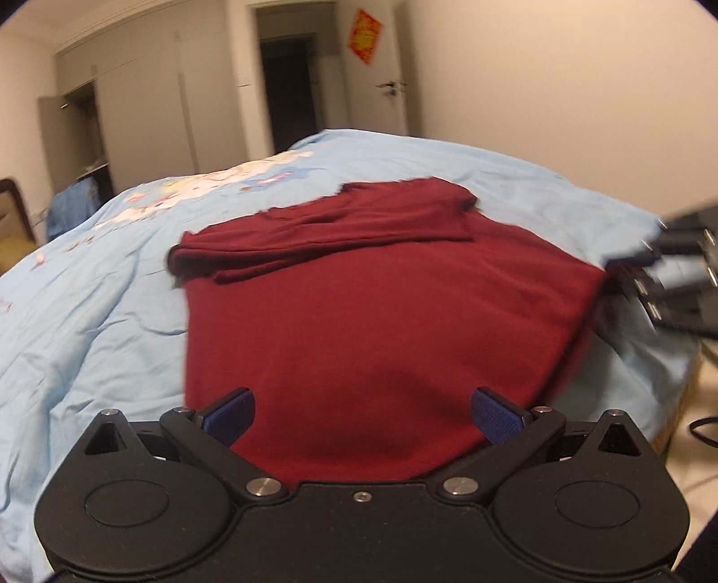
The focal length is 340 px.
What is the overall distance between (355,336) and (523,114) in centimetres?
198.0

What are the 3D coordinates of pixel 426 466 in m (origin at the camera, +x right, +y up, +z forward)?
(0.034, -0.088, 0.171)

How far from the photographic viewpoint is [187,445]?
7.2 cm

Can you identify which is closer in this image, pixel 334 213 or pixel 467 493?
pixel 467 493

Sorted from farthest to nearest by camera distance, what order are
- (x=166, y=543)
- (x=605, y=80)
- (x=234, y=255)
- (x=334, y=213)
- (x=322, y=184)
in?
(x=605, y=80), (x=322, y=184), (x=334, y=213), (x=234, y=255), (x=166, y=543)

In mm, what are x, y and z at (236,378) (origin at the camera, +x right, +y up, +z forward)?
(-89, -47, 214)

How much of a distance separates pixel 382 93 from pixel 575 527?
9.095ft

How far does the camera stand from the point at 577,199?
18.22 inches

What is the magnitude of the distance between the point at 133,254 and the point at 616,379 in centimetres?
68.9

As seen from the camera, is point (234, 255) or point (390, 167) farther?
point (390, 167)

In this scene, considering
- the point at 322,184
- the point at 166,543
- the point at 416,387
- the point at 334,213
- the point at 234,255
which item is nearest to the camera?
the point at 166,543

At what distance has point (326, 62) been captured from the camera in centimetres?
337.7

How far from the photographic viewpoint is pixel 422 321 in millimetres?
241

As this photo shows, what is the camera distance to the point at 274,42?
122.16 inches

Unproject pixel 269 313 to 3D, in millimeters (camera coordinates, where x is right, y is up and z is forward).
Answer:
(-82, -3, 279)

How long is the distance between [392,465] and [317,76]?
4.640 meters

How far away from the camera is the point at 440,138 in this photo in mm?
2367

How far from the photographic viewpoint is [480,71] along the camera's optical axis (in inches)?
66.16

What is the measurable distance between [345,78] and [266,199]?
270.1cm

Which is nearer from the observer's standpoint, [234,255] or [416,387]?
[416,387]

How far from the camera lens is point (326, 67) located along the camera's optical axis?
3420 millimetres

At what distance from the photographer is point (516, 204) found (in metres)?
0.487

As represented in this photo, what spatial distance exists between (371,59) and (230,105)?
126.4 cm
